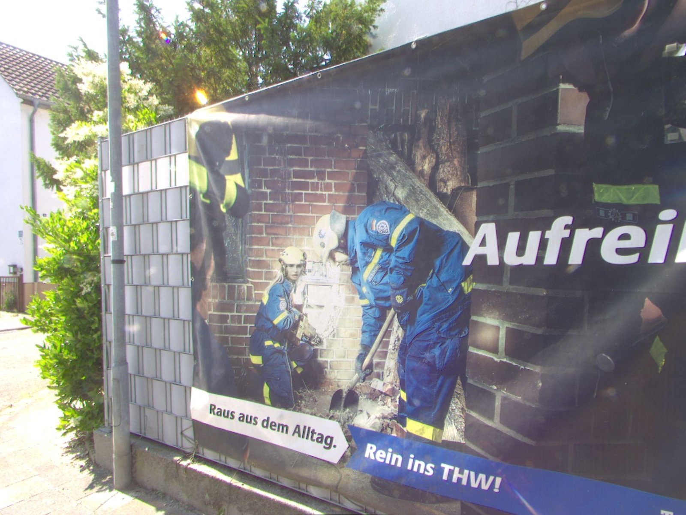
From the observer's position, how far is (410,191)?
181 cm

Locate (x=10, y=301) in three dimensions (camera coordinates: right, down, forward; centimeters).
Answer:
(-1060, 133, 1341)

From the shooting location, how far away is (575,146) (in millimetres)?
1391

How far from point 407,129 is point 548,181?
0.61 meters

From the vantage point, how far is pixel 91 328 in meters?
3.27

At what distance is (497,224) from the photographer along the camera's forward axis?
5.07ft

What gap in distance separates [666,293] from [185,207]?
240cm

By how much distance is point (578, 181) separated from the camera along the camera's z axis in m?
1.37

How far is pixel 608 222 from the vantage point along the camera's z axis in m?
1.35

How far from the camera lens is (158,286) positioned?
9.09ft

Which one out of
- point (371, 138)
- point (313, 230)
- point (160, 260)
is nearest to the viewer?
point (371, 138)

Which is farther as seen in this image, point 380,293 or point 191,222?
point 191,222

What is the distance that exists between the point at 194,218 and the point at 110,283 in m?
1.05

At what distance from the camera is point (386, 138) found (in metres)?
1.88

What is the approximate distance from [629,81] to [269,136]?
1542 mm

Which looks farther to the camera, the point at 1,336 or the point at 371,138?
the point at 1,336

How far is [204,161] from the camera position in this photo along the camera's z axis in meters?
2.50

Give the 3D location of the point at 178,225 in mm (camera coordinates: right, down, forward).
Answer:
(-1034, -190, 2646)

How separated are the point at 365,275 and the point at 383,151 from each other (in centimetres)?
53

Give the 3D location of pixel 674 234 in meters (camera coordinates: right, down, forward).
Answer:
(1.03, -0.07, 1.31)

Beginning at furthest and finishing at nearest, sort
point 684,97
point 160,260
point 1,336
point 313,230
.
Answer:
point 1,336, point 160,260, point 313,230, point 684,97

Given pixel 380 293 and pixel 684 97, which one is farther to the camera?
pixel 380 293

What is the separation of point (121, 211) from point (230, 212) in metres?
0.97
